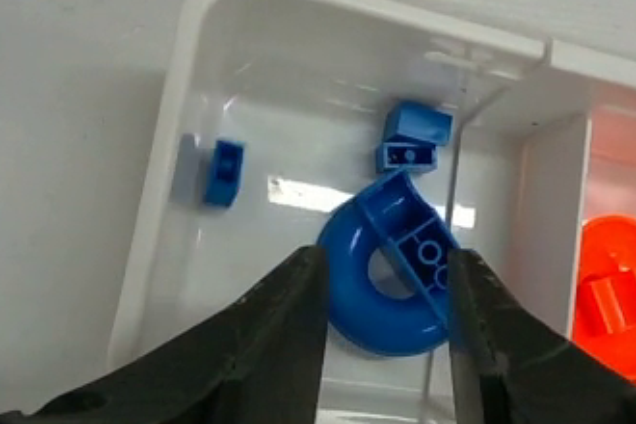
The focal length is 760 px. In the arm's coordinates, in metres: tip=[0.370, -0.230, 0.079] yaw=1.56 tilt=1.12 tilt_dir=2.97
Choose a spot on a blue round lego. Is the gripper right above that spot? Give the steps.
Blue round lego: pixel (376, 297)
Going straight down, the gripper lands at: (336, 284)
Error right in the image ≈ 0.011 m
Error up in the image ≈ -0.003 m
Image right, in the arm's axes = (cos(yaw), sin(yaw)) = (cos(1.56), sin(1.56)) = (0.011, 1.000)
Image up, in the arm's axes = (-sin(yaw), cos(yaw)) = (-1.000, 0.011)
Move = error right * image right + error up * image up = 0.011 * (0.011, 1.000) + (-0.003) * (-1.000, 0.011) = (0.003, 0.011) m
Target = tip + move = (0.370, -0.230) + (0.003, 0.011) = (0.373, -0.219) m
Length of the move = sqrt(0.003^2 + 0.011^2) = 0.011 m
Lined up (within 0.02 m)? 0.011 < 0.02, so yes
